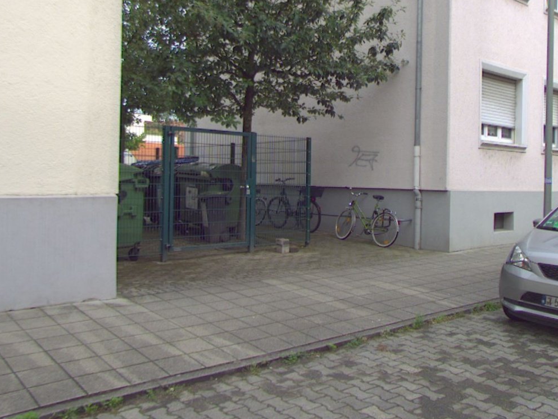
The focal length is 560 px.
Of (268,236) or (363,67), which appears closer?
(363,67)

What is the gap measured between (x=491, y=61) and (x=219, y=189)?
589 centimetres

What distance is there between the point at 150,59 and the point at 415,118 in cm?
502

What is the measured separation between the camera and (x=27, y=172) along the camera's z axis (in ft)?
17.8

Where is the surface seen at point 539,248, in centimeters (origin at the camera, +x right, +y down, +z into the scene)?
(262, 38, 558)

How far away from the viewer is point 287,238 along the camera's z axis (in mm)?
11172

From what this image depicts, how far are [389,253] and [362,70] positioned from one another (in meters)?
3.22

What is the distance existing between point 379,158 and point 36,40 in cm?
746

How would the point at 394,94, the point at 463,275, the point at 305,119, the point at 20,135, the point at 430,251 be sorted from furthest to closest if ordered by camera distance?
the point at 305,119 → the point at 394,94 → the point at 430,251 → the point at 463,275 → the point at 20,135

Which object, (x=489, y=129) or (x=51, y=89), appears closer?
(x=51, y=89)

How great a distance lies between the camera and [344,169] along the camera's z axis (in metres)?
12.2

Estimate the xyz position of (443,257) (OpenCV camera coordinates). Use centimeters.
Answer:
(278, 78, 945)

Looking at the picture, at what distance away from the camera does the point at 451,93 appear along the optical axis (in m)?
10.1

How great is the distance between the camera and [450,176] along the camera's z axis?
10226 mm

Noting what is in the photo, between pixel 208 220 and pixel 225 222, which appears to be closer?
pixel 208 220

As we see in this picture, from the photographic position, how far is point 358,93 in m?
11.1

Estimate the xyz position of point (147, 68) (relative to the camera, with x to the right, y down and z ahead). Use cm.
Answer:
(-211, -218, 894)

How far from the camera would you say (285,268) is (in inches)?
316

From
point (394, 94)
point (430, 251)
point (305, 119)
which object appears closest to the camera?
point (430, 251)

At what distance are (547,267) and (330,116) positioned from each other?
7479 mm

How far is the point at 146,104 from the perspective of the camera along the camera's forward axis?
1420cm

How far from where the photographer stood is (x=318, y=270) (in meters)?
7.85

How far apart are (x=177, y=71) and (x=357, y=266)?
4238 millimetres
